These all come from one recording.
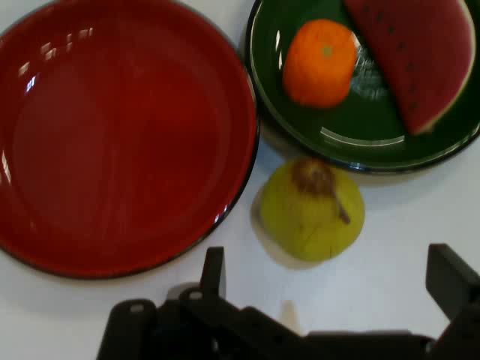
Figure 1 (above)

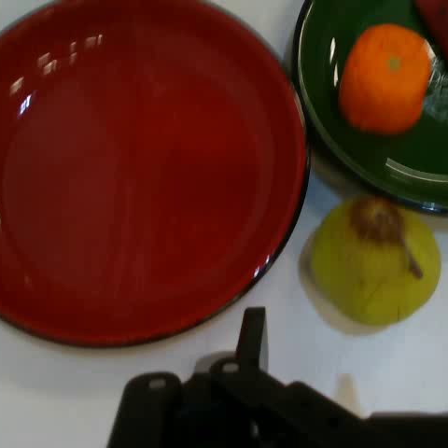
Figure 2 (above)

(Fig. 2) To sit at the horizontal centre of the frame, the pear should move left.
